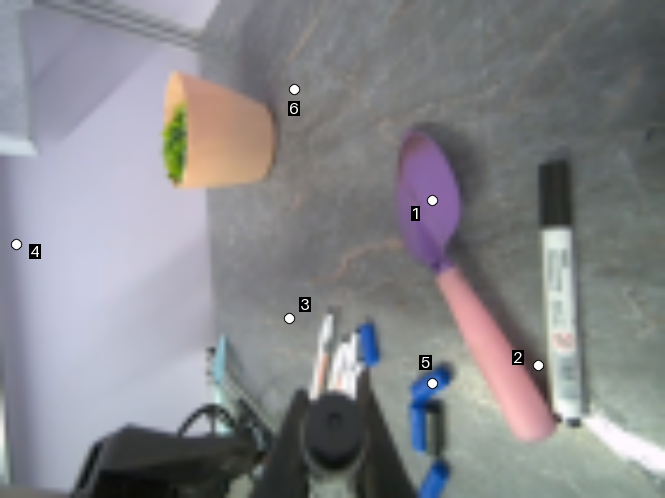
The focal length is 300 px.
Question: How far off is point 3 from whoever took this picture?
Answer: The camera is separated from point 3 by 43.5 cm.

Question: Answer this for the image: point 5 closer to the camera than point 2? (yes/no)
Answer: no

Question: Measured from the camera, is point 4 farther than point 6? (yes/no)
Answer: yes

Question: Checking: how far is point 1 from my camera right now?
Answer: In this image, the depth of point 1 is roughly 20.1 cm.

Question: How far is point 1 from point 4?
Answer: The direct distance between point 1 and point 4 works out to 74.7 cm.

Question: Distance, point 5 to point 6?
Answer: Measured in 3D, the distance from point 5 to point 6 is 34.2 cm.

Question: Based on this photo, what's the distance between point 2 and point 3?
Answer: The segment joining point 2 and point 3 has a length of 31.3 cm.

